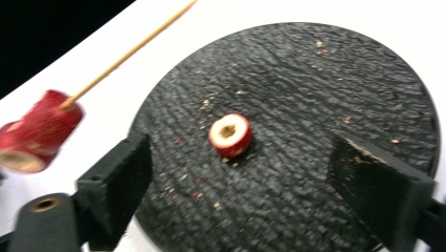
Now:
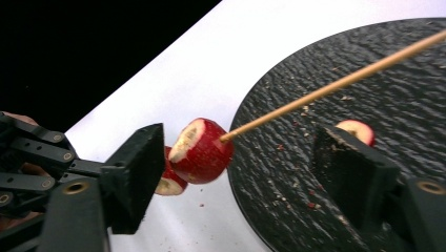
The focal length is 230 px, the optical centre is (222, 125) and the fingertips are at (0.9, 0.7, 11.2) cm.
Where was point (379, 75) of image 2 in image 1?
[269, 71]
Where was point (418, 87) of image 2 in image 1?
[295, 84]
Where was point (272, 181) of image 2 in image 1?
[165, 173]
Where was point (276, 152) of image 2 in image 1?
[173, 145]
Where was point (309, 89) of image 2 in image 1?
[211, 84]
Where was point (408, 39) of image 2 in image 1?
[293, 40]
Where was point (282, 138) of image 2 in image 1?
[181, 131]
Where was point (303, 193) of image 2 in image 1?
[190, 184]
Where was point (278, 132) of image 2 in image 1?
[178, 126]
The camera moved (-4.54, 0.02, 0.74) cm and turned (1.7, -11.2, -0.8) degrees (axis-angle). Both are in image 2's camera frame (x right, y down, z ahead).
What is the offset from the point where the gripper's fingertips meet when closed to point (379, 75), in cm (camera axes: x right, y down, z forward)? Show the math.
Same point in image 1: (269, 71)
Lens distortion: small
Without the rotation = (269, 71) rotated by (-1.7, 11.2, 0.8) degrees = (319, 76)
Parallax in x = 319 - 379 = -60 px
Pixels from centre = 319 - 222 = 97 px
Depth = (focal length * move right - pixels from centre * move ahead) / parallax = (230 * (-4.54) - 97 * 0.74) / (-60) = (-1044.2 - 71.78) / (-60) = -1115.98 / (-60) = 18.6 cm
Right of the camera ≈ 12.9 cm
Down from the camera ≈ -4.1 cm
From the fingertips = (right, down, depth) - fingertips = (12.9, -4.1, 18.6) - (0.9, 0.7, 11.2) = (12.0, -4.8, 7.4) cm
Would the fingertips close on that exact spot? no
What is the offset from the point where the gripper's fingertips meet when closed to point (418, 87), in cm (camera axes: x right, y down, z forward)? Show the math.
Same point in image 1: (295, 84)
Lens distortion: small
Without the rotation = (295, 84) rotated by (-1.7, 11.2, 0.8) degrees = (349, 89)
Parallax in x = 349 - 418 = -69 px
Pixels from centre = 349 - 222 = 127 px
Depth = (focal length * move right - pixels from centre * move ahead) / parallax = (230 * (-4.54) - 127 * 0.74) / (-69) = (-1044.2 - 93.98) / (-69) = -1138.18 / (-69) = 16.5 cm
Right of the camera ≈ 14.2 cm
Down from the camera ≈ -2.8 cm
From the fingertips = (right, down, depth) - fingertips = (14.2, -2.8, 16.5) - (0.9, 0.7, 11.2) = (13.3, -3.5, 5.3) cm
Would the fingertips close on that exact spot? no
